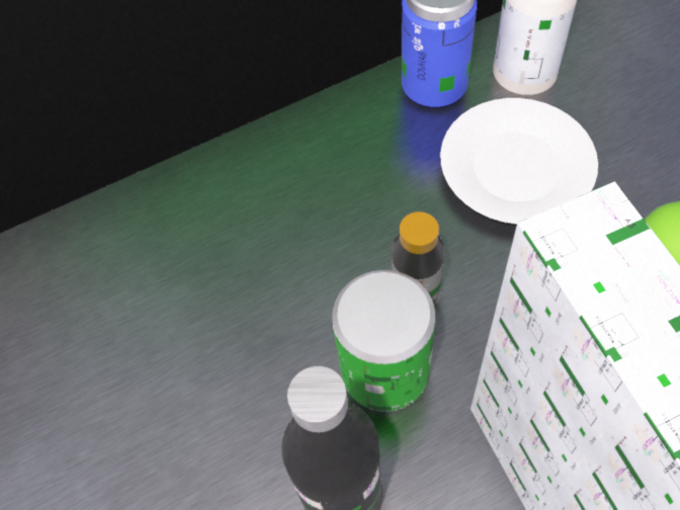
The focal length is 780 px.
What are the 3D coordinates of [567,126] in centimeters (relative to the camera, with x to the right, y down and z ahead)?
(22.1, -12.5, 74.5)

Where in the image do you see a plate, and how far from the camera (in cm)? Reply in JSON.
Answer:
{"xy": [517, 159], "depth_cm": 74.2}

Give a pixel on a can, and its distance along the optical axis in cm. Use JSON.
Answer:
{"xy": [385, 339], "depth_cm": 54.2}

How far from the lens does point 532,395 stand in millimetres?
463

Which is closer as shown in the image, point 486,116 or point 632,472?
point 632,472

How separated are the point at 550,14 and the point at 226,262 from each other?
1.213 ft

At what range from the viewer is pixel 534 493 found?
1.780 ft

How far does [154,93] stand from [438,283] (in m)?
0.61

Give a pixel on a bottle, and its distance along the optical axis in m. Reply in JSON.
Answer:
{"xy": [420, 252], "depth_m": 0.593}

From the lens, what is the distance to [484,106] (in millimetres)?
761

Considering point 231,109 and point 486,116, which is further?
point 231,109

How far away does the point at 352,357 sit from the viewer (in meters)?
0.55

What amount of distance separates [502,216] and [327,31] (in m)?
0.57

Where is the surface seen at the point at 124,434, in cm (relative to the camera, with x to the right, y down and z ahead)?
(-17.3, 14.4, 63.5)

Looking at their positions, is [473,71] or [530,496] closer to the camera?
[530,496]

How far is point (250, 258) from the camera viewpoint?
710 millimetres

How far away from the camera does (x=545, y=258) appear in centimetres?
36.9

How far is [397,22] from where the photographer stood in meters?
1.21

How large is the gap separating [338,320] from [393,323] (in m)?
0.04

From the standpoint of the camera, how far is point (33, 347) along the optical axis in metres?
0.68
